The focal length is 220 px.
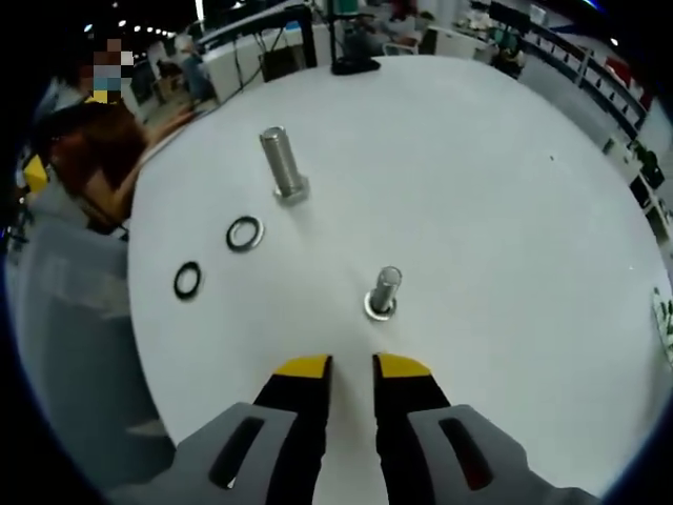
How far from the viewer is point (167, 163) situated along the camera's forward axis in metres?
0.251

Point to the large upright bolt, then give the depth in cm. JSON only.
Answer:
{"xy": [281, 163], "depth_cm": 14.9}

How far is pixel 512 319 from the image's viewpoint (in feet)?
0.422

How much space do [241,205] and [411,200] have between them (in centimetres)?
15.4

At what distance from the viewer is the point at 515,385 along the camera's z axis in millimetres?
106

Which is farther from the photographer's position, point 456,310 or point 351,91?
point 351,91

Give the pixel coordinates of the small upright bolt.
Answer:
(382, 286)

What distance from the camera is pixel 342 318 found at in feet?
0.461

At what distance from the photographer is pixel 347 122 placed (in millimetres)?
240

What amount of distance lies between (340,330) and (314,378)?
5.8cm

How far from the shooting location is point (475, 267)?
0.149 meters

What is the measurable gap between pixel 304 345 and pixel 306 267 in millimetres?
55

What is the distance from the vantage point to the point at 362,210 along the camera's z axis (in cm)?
17.7

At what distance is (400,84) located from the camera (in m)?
0.304

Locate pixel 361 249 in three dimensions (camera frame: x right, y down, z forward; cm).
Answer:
(1.3, -0.6, 16.1)

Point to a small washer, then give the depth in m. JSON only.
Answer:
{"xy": [369, 309], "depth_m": 0.140}

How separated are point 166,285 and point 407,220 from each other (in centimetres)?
22.2

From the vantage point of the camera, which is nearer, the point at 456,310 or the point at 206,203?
the point at 456,310

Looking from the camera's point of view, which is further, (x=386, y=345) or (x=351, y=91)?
(x=351, y=91)

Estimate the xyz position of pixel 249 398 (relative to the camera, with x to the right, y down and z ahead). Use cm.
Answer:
(-6.3, 9.4, 11.8)
